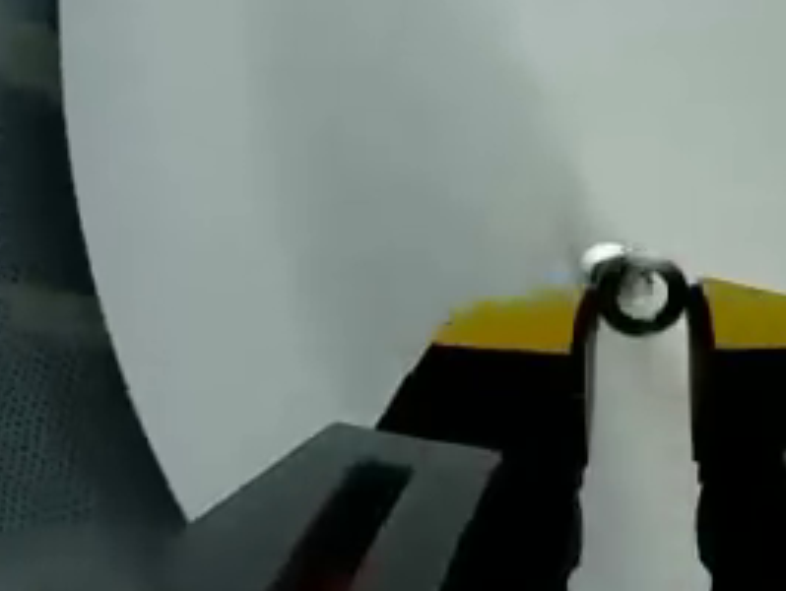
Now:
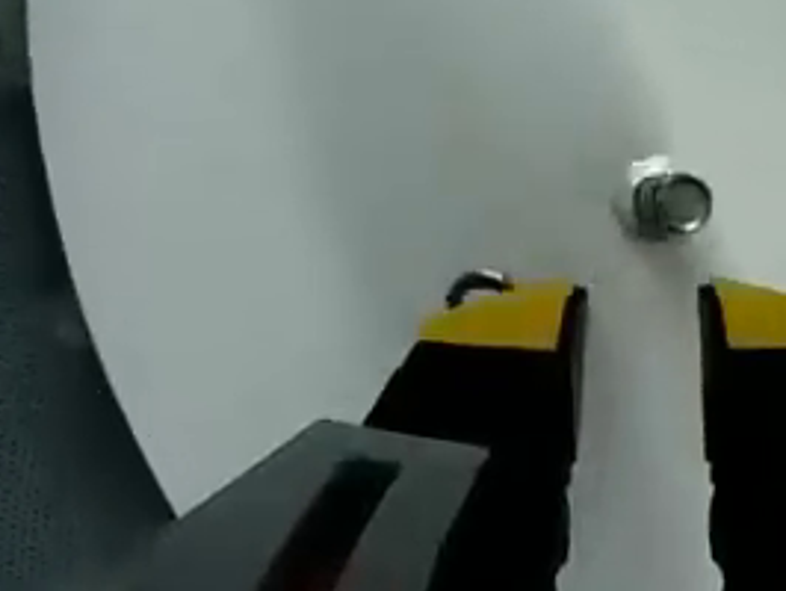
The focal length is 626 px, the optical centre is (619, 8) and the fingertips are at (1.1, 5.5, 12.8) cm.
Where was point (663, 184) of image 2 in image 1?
[616, 268]
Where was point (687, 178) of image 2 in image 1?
[628, 262]
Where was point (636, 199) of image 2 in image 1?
[592, 279]
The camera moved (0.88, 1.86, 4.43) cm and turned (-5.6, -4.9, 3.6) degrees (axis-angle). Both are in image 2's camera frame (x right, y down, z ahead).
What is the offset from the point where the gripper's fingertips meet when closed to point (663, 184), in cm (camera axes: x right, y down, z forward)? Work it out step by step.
In image 1: (616, 268)
Lens distortion: noticeable, but triangulation still works here
With the camera's turn undone = (616, 268) rotated by (5.6, 4.9, -3.6) degrees = (683, 198)
Parallax in x = 683 - 663 = 20 px
Pixels from centre = 683 - 619 = 64 px
Depth = (focal length × move right - pixels from centre × move ahead) / parallax = (626 × 0.88 - 64 × 4.43) / 20 = (550.88 - 283.52) / 20 = 267.36 / 20 = 13.4 cm
Right of the camera ≈ 1.0 cm
Down from the camera ≈ 3.9 cm
From the fingertips = (right, down, depth) - fingertips = (1.0, 3.9, 13.4) - (1.1, 5.5, 12.8) = (-0.1, -1.6, 0.6) cm
Between the fingers? maybe
